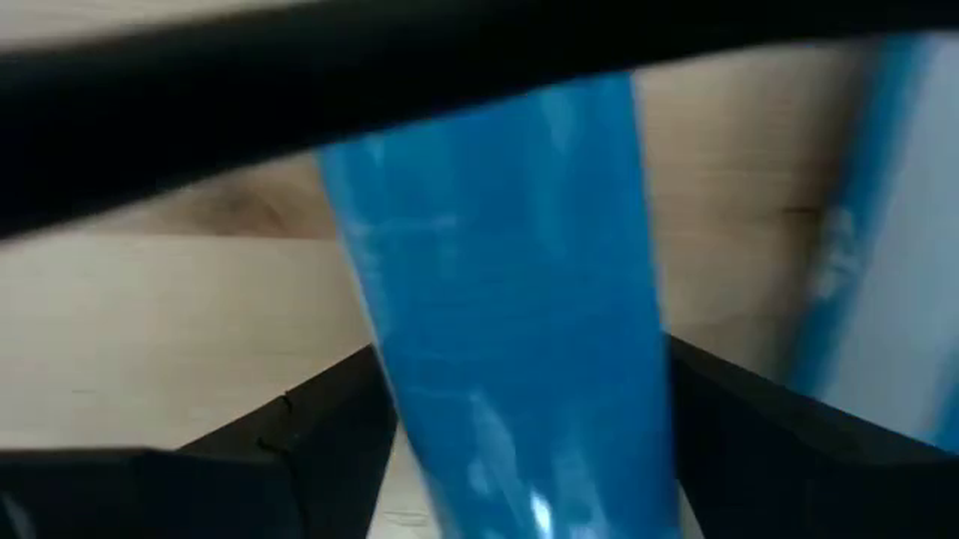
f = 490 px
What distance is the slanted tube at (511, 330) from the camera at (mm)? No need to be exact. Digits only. 72
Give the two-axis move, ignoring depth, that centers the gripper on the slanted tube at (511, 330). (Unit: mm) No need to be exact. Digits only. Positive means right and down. -6, -23
